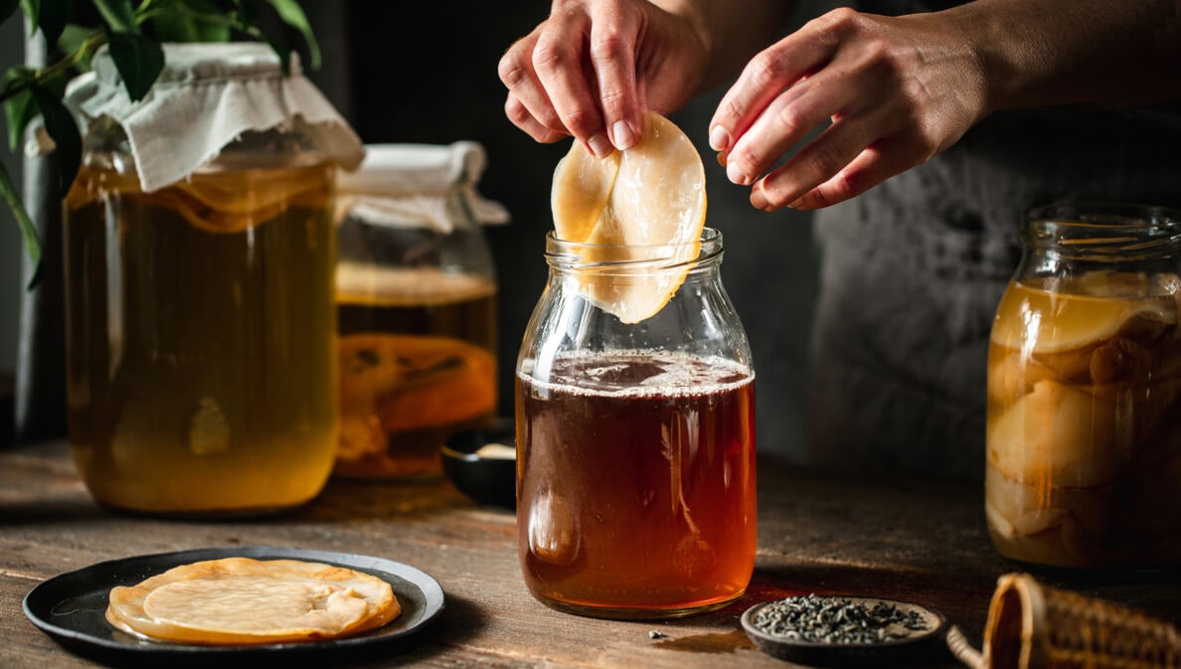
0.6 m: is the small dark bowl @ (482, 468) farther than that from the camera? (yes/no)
Yes
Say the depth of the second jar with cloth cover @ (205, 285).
1.2 m
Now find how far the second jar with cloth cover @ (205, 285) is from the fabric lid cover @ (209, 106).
0.1 m
